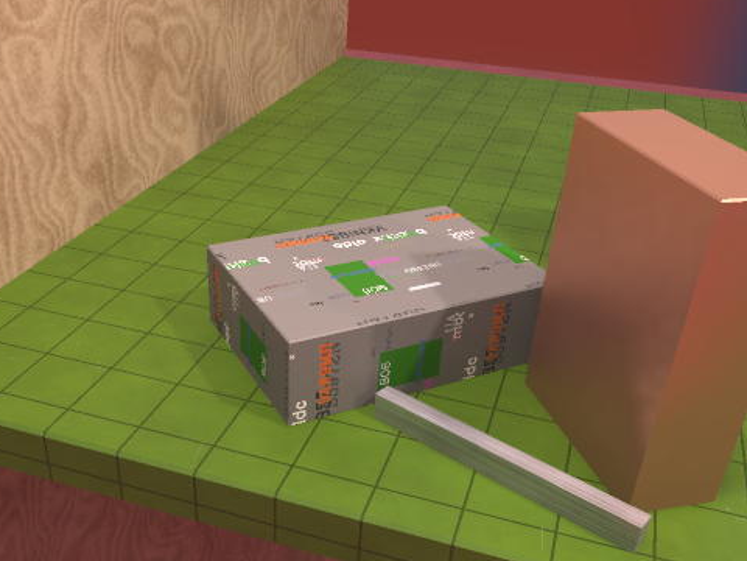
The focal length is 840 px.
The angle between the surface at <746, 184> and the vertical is 90°.
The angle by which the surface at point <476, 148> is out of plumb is 90°.
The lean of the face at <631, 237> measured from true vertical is 0°.
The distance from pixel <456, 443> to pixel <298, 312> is 94 millimetres.
